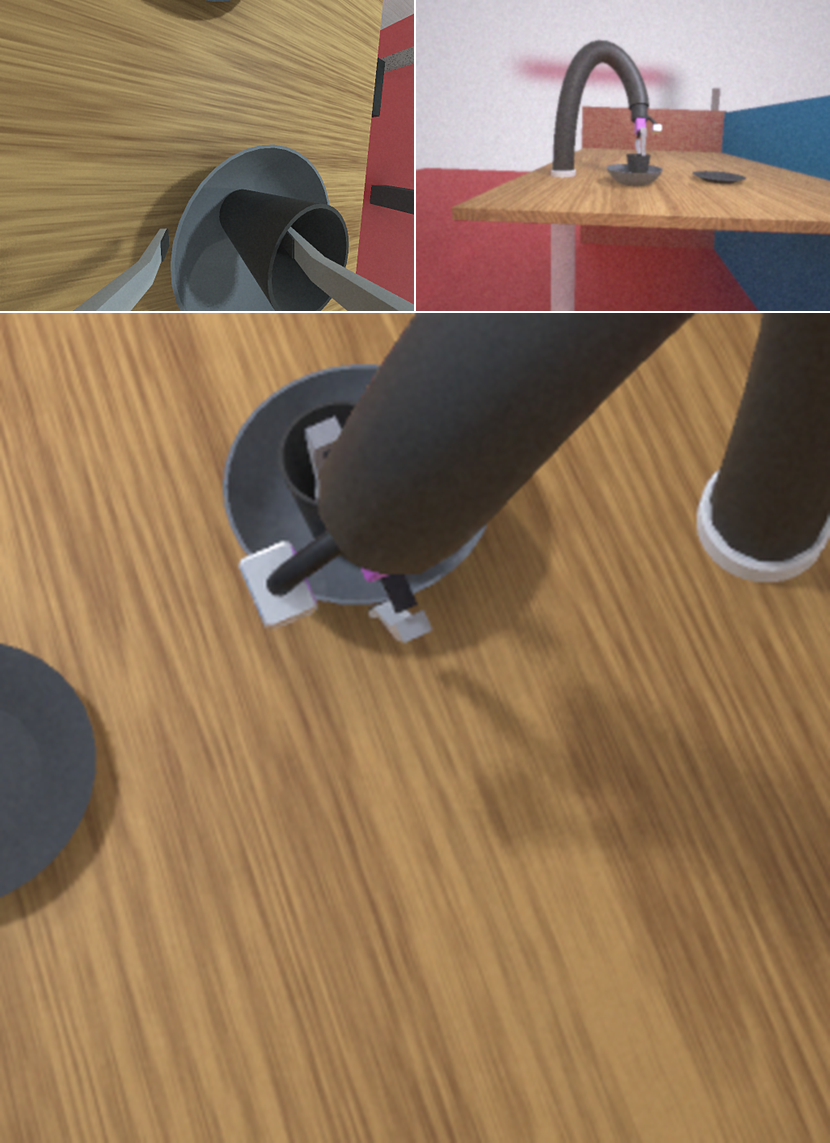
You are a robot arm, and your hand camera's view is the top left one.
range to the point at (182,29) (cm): 16
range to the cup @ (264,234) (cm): 10
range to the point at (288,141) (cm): 22
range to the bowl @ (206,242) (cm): 17
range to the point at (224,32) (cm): 18
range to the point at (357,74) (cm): 27
